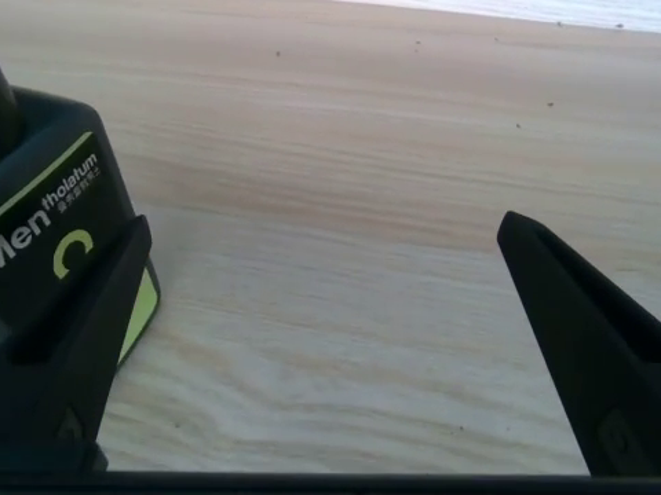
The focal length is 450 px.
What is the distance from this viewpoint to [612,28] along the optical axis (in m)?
0.368

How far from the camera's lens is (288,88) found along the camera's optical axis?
0.290 metres

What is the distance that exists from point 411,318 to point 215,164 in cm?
13.0

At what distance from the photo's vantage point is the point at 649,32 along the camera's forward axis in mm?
369

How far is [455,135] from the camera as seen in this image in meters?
0.268

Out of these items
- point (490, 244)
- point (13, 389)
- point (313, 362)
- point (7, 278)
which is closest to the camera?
point (13, 389)

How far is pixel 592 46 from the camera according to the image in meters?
0.352

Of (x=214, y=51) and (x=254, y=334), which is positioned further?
(x=214, y=51)

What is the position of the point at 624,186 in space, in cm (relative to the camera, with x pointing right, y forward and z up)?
(15.5, 25.1, 3.3)

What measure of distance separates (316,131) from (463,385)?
6.36 inches

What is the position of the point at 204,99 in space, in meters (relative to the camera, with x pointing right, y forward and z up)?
(-0.079, 0.277, 0.093)

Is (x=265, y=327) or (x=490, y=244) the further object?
(x=490, y=244)

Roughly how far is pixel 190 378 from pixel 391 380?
0.073m

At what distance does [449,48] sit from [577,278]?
0.936 ft

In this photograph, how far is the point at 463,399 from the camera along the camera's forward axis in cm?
16.4

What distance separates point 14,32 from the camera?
323 mm

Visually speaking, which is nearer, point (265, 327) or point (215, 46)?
point (265, 327)

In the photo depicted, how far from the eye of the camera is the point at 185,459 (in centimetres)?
14.2

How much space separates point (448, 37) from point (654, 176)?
0.173m

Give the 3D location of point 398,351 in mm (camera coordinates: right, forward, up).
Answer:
(26, 174, -40)

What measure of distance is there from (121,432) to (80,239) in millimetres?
68

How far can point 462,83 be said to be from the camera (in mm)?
308

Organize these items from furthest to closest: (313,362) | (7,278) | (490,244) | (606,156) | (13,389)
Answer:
(606,156) → (490,244) → (313,362) → (7,278) → (13,389)
